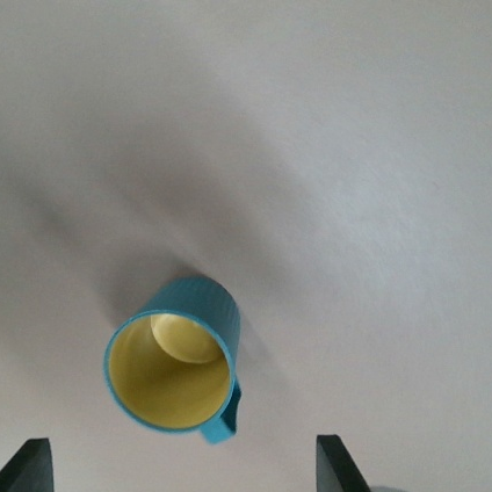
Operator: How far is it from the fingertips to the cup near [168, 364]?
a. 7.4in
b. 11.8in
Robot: a
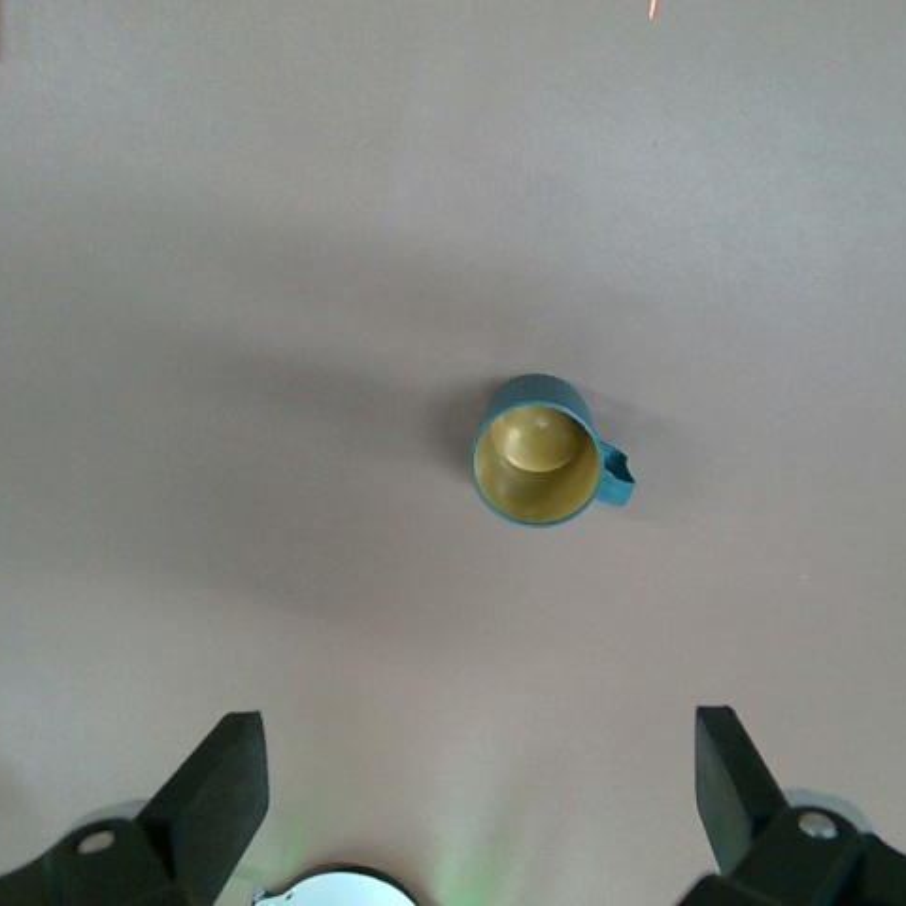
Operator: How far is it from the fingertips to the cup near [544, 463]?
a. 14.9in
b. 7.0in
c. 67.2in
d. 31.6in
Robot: a
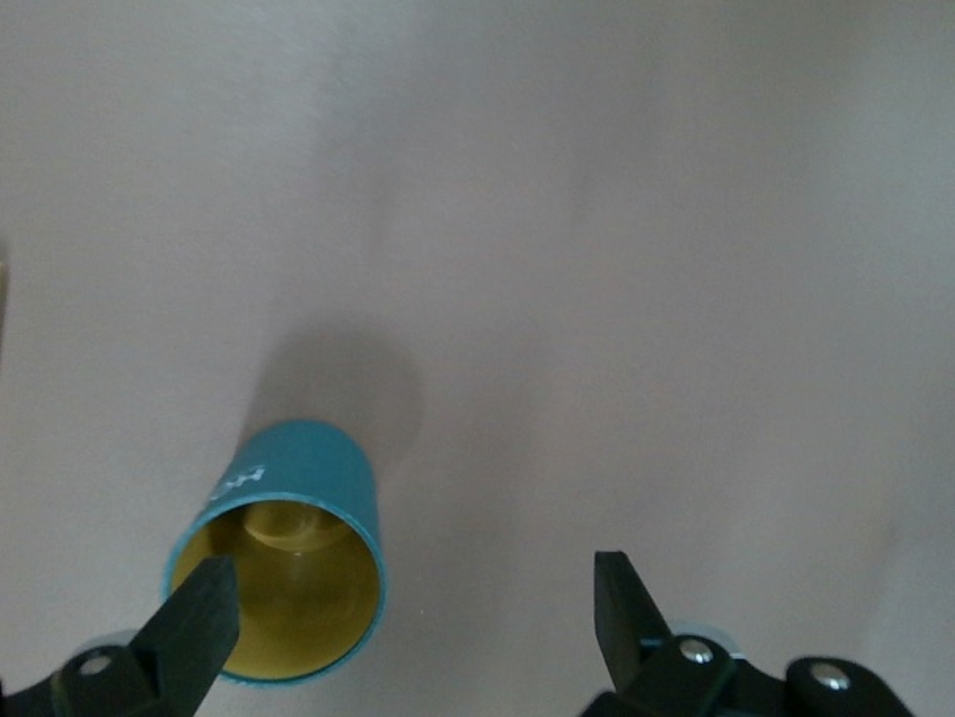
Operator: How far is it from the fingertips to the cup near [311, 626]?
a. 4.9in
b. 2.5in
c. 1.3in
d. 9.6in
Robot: a
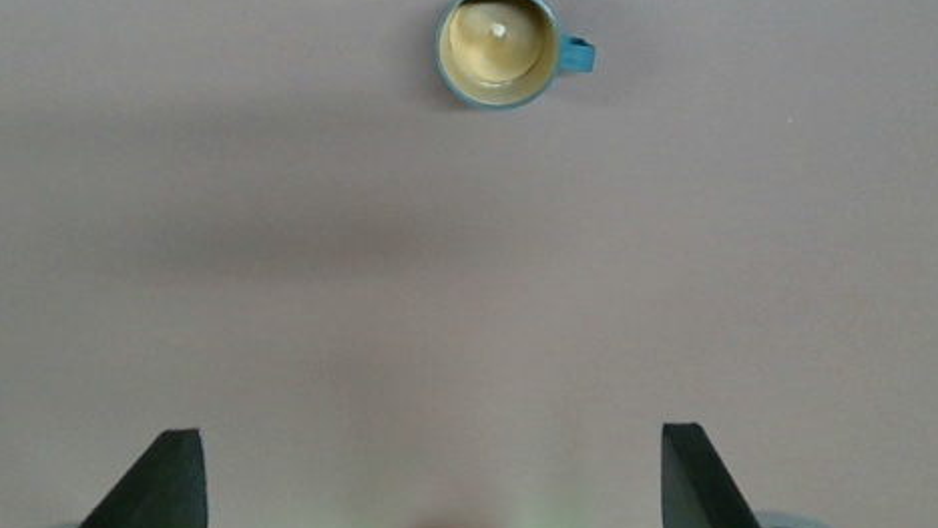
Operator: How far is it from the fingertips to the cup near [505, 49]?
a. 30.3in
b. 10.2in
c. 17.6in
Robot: c
